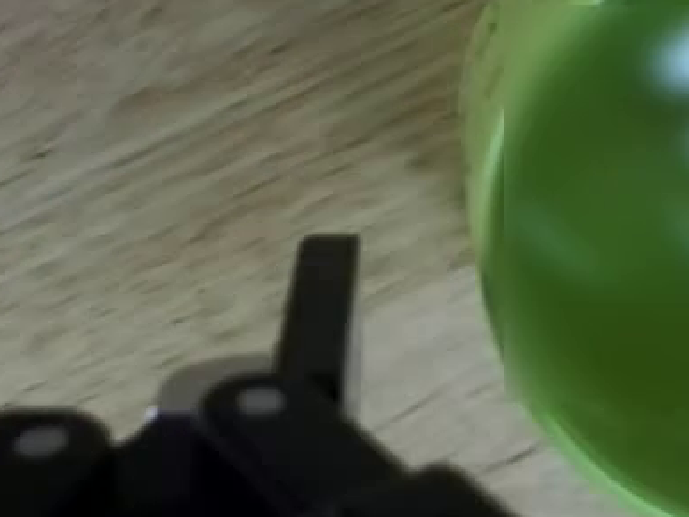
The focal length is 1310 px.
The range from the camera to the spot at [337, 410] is 4.7 in.
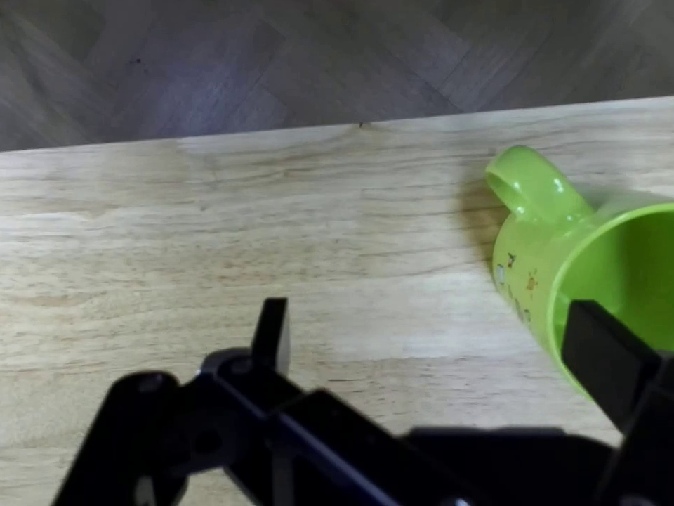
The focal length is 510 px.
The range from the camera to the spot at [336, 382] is 12.3 in.
